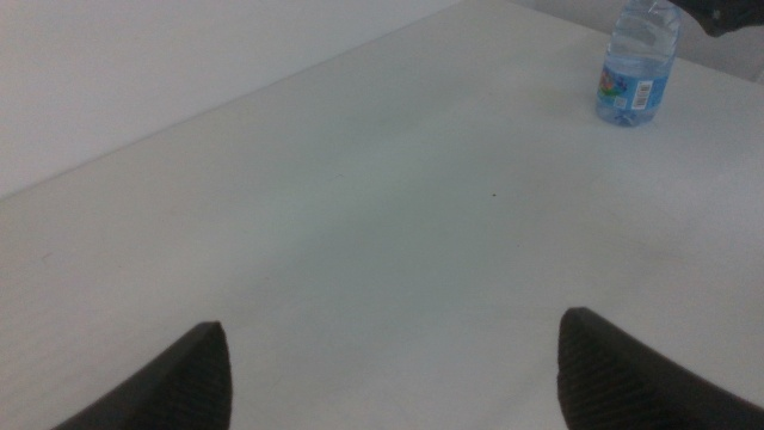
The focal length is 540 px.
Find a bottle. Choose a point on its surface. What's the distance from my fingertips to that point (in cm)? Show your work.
Where the fingertips would meet: pixel (404, 347), depth ≈ 11.9 cm
Bottle: pixel (646, 31), depth ≈ 50.2 cm
Forward = object depth - fingertip depth = 50.2 - 11.9 = 38.3 cm
Right of the fingertips ≈ 23.5 cm
Down from the fingertips ≈ -20.0 cm
Distance = sqrt(forward^2 + right^2 + down^2) = sqrt(38.3^2 + 23.5^2 + (-20.0)^2) = 49.2 cm
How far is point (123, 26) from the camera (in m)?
0.55
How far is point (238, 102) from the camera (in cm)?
68.1
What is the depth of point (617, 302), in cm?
40.6
